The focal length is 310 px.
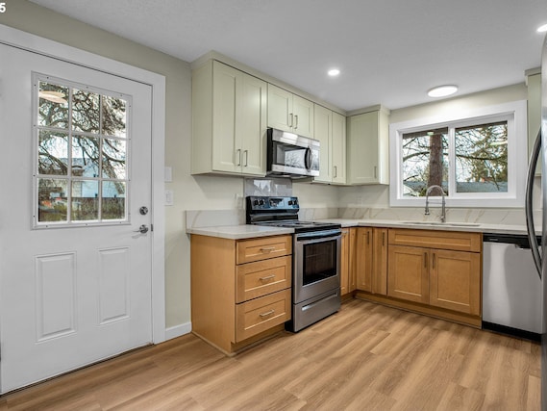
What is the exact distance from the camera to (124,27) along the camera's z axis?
2.06 meters

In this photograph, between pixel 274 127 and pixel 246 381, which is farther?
pixel 274 127

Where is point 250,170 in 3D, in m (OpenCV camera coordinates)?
(-0.20, -0.30, 2.70)

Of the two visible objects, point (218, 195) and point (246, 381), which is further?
point (218, 195)

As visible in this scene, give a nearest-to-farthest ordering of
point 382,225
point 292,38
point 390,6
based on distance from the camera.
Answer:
1. point 390,6
2. point 292,38
3. point 382,225

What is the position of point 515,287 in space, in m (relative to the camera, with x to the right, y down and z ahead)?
(1.95, 0.66, 2.51)

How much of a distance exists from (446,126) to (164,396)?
12.2 ft

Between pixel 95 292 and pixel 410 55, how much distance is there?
9.59ft

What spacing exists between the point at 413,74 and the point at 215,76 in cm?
179

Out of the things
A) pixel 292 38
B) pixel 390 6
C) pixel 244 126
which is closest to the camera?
pixel 390 6

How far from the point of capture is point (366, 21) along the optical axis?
2.01 m

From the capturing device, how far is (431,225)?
298 cm

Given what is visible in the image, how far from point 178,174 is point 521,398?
2.64 metres

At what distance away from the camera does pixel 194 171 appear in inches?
101

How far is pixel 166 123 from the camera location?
2.43m

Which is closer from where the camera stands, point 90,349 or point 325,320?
point 90,349

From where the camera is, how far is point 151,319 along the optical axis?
235 centimetres

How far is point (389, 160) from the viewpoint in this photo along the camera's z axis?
3.89 meters

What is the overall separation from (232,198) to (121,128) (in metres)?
1.11

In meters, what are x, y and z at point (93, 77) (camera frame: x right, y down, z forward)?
(-1.20, -0.86, 2.05)

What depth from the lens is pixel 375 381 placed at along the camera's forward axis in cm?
189

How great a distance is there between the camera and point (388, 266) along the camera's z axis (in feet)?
10.6

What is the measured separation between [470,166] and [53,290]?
3.98 m
